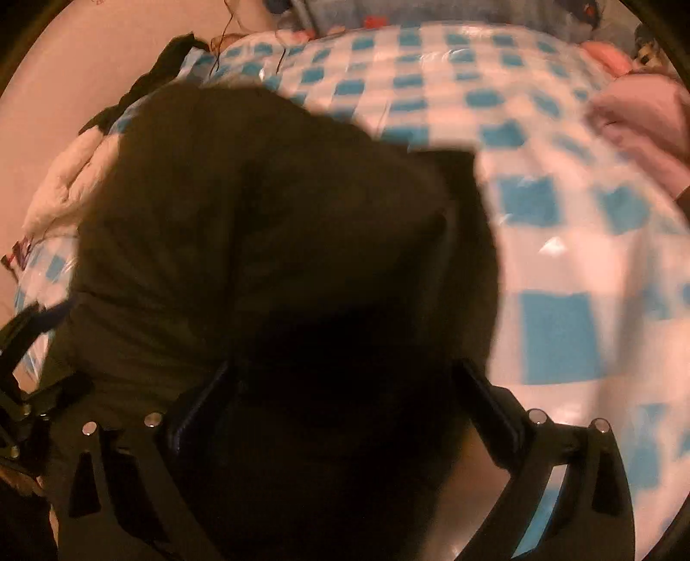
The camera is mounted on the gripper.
Which of the surface at (349, 107) or the surface at (505, 342) is the shorter distance from the camera? Answer: surface at (505, 342)
For this image, determine the depth of the surface at (568, 307). [centimetres] Answer: 11.9
I want to know how far the surface at (536, 162) is from the camera. [centimetres] Answer: 18.2
What's the z-distance of the surface at (409, 138) from the camera? [centimetres] Answer: 26.4
Ranking the surface at (522, 384) and the surface at (527, 213) by distance from the camera, which comes out farther? Answer: surface at (527, 213)
